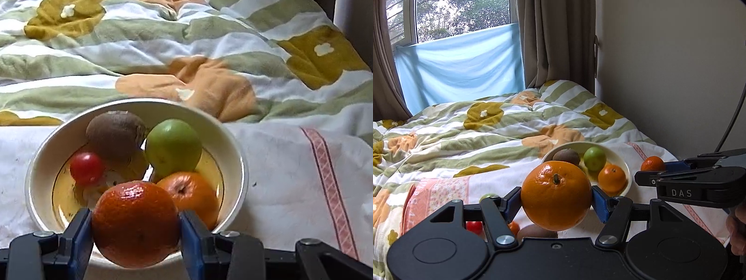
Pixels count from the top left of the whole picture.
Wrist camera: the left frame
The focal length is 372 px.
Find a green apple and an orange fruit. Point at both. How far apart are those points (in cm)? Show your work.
Green apple: at (173, 147), depth ≈ 32.3 cm
Orange fruit: at (190, 198), depth ≈ 27.6 cm
Offset in the image plane ≈ 3.7 cm
Depth offset = 32.3 − 27.6 = 4.7 cm
Distance = √(offset in the image plane² + depth offset²) = √(3.7² + 4.7²) = 6.0 cm
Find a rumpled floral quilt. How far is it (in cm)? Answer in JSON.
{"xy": [79, 48], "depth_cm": 90.7}
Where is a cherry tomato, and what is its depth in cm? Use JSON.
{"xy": [87, 168], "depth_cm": 34.2}
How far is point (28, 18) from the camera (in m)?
1.043
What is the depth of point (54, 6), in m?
1.035
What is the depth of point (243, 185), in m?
0.299
